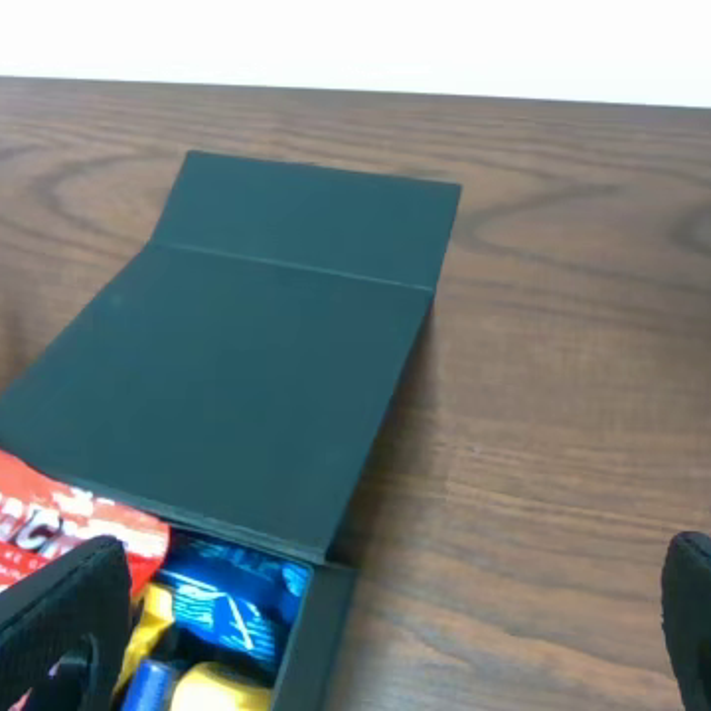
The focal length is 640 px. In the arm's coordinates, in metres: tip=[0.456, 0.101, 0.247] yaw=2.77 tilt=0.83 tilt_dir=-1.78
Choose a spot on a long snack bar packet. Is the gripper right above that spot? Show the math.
Long snack bar packet: pixel (18, 516)
Spot straight below the gripper: (473, 609)
Offset right in the picture ~ -0.211 m
Offset up in the picture ~ 0.037 m
Picture right, in the arm's axes = (cos(yaw), sin(yaw)) = (cos(2.77), sin(2.77)) = (-0.932, 0.363)
Picture up, in the arm's axes = (-sin(yaw), cos(yaw)) = (-0.363, -0.932)
Move = offset right * picture right + offset up * picture up = -0.211 * (-0.932, 0.363) + 0.037 * (-0.363, -0.932) = (0.183, -0.111) m
New position = tip + move = (0.456, 0.101) + (0.183, -0.111) = (0.639, -0.010) m
Length of the move = sqrt(0.183**2 + (-0.111)**2) = 0.214 m
Lined up (within 0.02 m)? 0.214 >= 0.02, so no
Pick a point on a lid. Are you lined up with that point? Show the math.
Lid: pixel (198, 405)
Spot straight below the gripper: (473, 609)
Offset right in the picture ~ -0.134 m
Offset up in the picture ~ 0.095 m
Picture right, in the arm's axes = (cos(yaw), sin(yaw)) = (cos(2.77), sin(2.77)) = (-0.932, 0.363)
Picture up, in the arm's axes = (-sin(yaw), cos(yaw)) = (-0.363, -0.932)
Move = offset right * picture right + offset up * picture up = -0.134 * (-0.932, 0.363) + 0.095 * (-0.363, -0.932) = (0.090, -0.137) m
New position = tip + move = (0.456, 0.101) + (0.090, -0.137) = (0.546, -0.036) m
Length of the move = sqrt(0.090**2 + (-0.137)**2) = 0.164 m
Lined up (within 0.02 m)? 0.164 >= 0.02, so no
